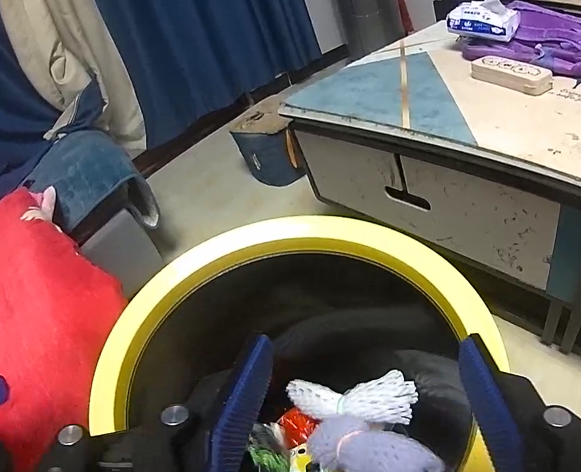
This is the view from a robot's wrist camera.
Looking through the camera, the surface at 338,302 is about 31.8 cm away.
Looking through the camera, the yellow-rimmed bin at 172,286 is about 28.7 cm away.
Looking through the camera, the surface at 468,467 is about 14.5 cm away.
Looking through the camera, the surface at 142,188 is about 108.9 cm away.
Looking through the camera, the surface at 265,65 is about 206.0 cm away.
Looking through the camera, the surface at 465,468 is about 14.5 cm away.
